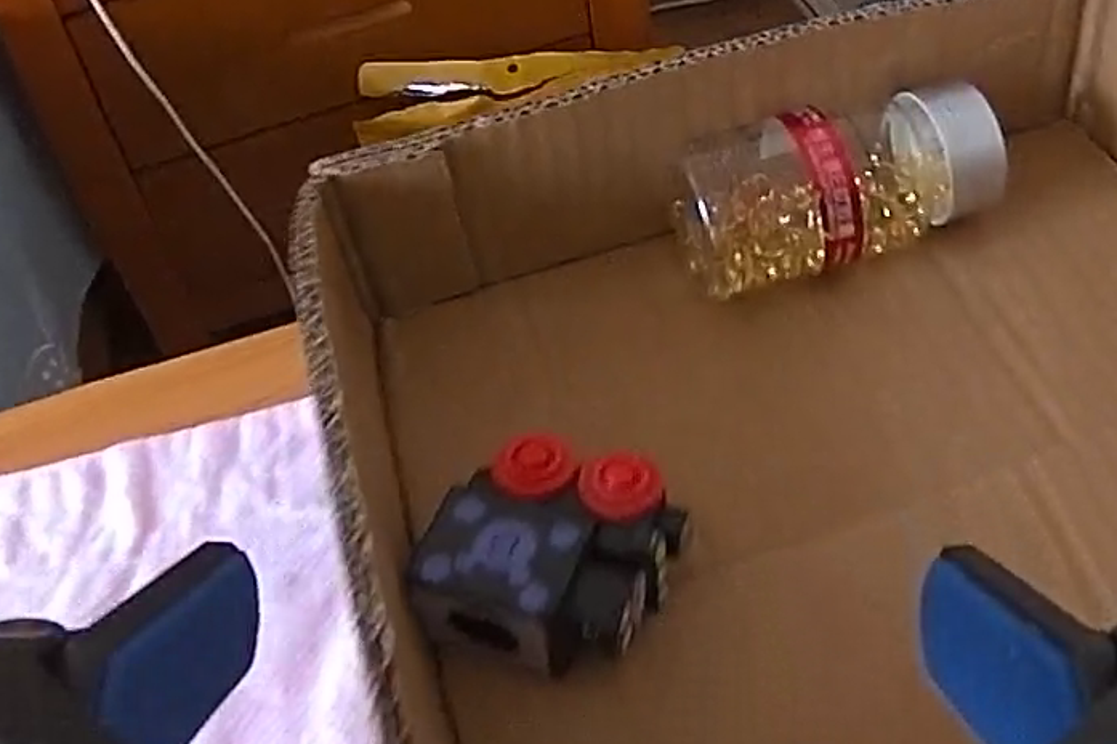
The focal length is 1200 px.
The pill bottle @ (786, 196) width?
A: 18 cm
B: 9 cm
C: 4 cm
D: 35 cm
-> C
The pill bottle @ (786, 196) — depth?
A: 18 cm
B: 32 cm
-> B
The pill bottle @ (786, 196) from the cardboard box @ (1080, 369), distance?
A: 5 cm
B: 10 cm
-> B
